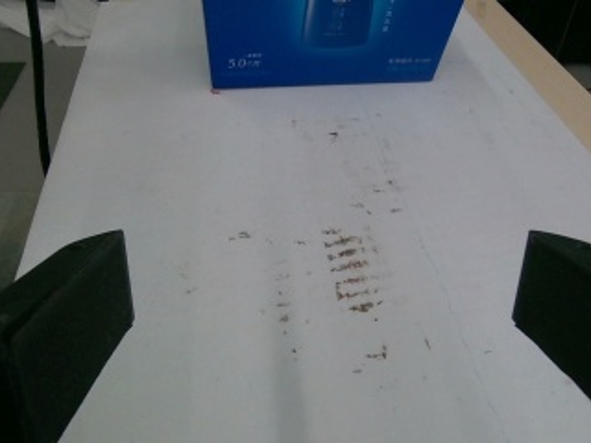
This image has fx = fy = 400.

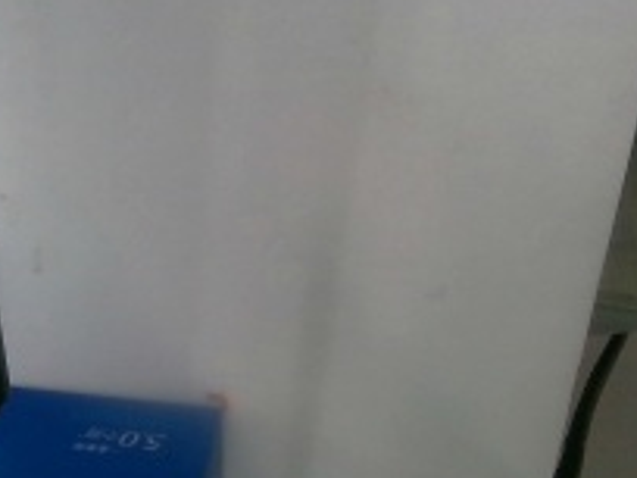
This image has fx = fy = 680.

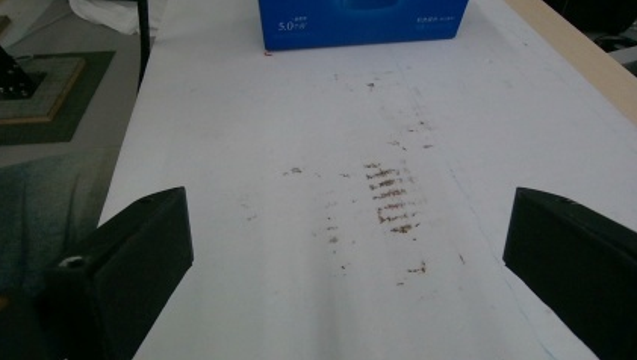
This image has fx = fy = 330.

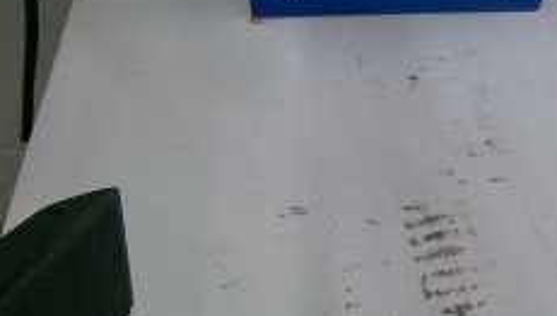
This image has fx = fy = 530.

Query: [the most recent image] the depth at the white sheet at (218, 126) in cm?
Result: 34.8 centimetres
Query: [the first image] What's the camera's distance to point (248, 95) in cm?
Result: 41.8 centimetres
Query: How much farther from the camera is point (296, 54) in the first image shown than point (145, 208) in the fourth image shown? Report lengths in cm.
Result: 9.4 centimetres
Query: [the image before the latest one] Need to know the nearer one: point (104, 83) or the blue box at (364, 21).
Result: the blue box at (364, 21)
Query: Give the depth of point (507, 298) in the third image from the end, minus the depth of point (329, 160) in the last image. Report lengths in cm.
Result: -5.8 centimetres
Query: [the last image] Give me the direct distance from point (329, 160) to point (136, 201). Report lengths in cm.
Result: 11.7 centimetres
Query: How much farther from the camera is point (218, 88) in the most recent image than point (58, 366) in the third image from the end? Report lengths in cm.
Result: 9.0 centimetres
